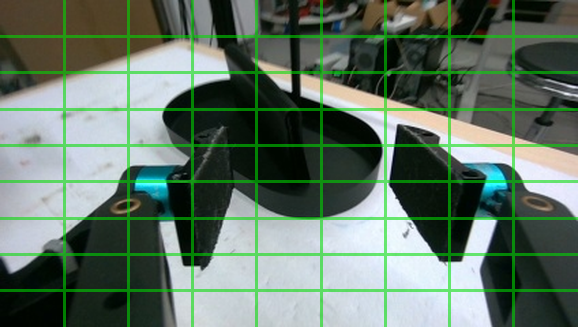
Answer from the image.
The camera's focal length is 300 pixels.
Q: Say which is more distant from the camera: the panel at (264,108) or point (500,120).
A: The more distant is point (500,120).
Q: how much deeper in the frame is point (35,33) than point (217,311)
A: Point (35,33) is 123.8 centimetres farther back.
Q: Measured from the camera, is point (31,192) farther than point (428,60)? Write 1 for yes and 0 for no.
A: 0
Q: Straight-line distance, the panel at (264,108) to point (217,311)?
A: Looks like 18.2 centimetres.
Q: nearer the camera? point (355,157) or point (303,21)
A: Point (355,157), by the look of it.
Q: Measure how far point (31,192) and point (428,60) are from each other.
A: Best guess: 172.9 centimetres.
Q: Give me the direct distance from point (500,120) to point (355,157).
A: Estimated: 155.4 centimetres.
